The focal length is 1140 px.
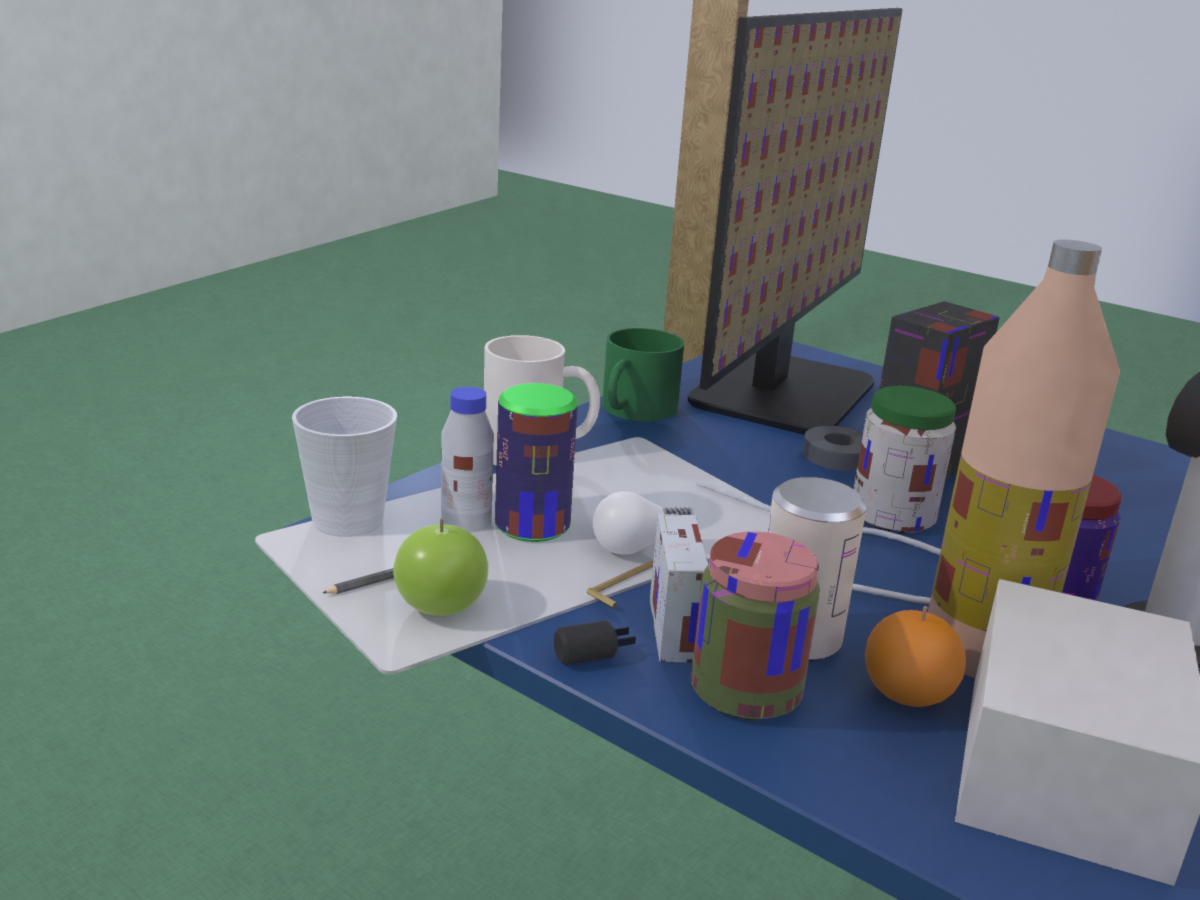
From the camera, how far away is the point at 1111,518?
899 mm

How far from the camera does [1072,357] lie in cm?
73.0

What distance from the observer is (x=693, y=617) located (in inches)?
31.68

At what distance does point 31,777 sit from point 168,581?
61.6cm

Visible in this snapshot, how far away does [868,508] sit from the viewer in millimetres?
1029

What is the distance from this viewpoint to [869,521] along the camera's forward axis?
1.031m

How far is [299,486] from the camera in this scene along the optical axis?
9.297 ft

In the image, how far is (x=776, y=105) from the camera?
1062mm

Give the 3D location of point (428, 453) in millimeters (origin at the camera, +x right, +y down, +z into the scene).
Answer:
(-462, 9, 3062)

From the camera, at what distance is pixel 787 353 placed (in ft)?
4.381

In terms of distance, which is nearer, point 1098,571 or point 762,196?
point 1098,571

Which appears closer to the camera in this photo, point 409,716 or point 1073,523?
point 1073,523

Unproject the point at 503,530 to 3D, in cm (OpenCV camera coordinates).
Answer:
(-8.2, 6.9, 96.7)

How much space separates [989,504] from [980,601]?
0.244 feet

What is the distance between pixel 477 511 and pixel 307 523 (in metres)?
0.146

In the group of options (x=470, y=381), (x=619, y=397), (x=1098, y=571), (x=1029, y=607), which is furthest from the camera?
(x=470, y=381)

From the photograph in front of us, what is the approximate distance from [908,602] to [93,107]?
3.711 metres

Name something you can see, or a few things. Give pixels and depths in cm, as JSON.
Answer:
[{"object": "charger", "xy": [589, 642], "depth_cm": 80.1}]
